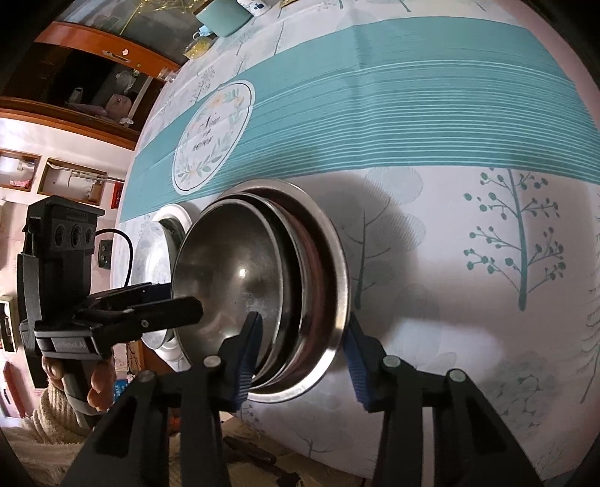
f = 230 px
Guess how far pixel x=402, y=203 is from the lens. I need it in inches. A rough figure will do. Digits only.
6
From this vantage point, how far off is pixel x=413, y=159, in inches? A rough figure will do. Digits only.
5
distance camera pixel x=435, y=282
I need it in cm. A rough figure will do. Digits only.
12
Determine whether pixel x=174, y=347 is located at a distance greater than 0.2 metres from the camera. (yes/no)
Yes.
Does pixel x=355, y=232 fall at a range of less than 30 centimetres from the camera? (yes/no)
Yes.
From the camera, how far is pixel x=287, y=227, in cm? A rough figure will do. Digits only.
10
